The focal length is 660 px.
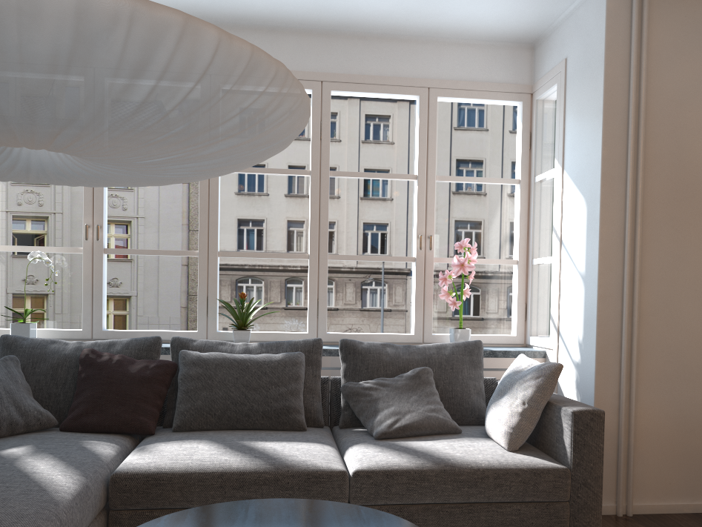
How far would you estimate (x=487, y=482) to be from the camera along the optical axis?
2682mm

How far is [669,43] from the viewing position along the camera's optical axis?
3.50 m

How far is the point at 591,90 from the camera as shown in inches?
141

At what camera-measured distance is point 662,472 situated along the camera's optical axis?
3.38 meters

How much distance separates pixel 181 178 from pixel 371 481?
4.73ft

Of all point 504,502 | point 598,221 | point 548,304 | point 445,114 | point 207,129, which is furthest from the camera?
point 445,114

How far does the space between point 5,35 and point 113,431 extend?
7.65ft

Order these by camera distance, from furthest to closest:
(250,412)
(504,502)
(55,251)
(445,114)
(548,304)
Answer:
(445,114) > (548,304) > (55,251) > (250,412) > (504,502)

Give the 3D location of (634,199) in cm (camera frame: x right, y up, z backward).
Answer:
(148, 33, -344)

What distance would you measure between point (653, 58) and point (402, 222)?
54.1 m

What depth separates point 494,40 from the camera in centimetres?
435

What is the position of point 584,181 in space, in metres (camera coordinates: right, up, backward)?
(1.27, 0.44, -3.60)

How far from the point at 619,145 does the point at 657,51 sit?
0.53 m

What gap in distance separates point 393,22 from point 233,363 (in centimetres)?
229

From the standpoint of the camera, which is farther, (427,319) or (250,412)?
(427,319)

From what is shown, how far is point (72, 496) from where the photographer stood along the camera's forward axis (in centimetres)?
220

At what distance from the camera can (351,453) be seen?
9.46 feet

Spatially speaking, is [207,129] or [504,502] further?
[504,502]

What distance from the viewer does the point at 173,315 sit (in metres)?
58.3

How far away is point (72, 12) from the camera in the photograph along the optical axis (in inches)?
45.8

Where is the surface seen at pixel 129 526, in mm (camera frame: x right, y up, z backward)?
(-873, -1034, -2513)

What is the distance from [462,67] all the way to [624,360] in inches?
84.6

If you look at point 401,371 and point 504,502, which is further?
point 401,371
